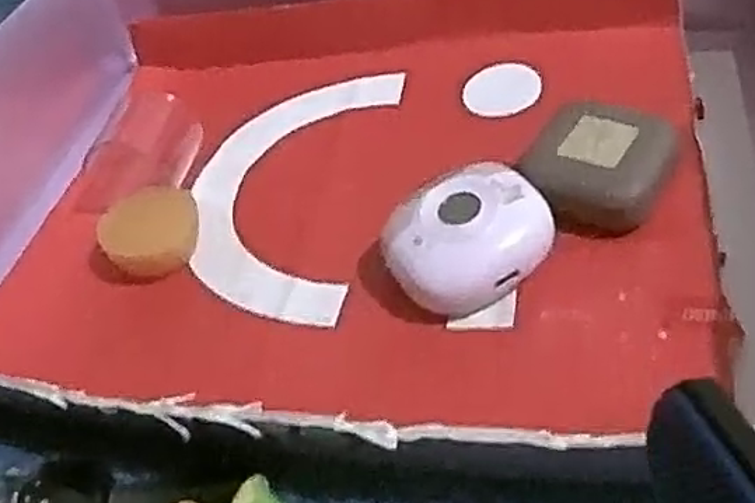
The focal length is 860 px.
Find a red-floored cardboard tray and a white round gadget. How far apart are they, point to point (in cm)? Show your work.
Red-floored cardboard tray: at (9, 208), depth ≈ 34.6 cm
White round gadget: at (467, 245), depth ≈ 24.7 cm
Difference in the image plane ≈ 17.0 cm
Depth difference = 34.6 − 24.7 = 9.9 cm
Distance = √(difference in the image plane² + depth difference²) = √(17.0² + 9.9²) = 19.7 cm
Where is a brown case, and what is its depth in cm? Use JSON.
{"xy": [597, 164], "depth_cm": 26.3}
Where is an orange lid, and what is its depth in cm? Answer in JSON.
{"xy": [149, 231], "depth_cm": 30.1}
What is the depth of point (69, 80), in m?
0.389
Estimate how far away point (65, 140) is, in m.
0.383
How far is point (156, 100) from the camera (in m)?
0.393
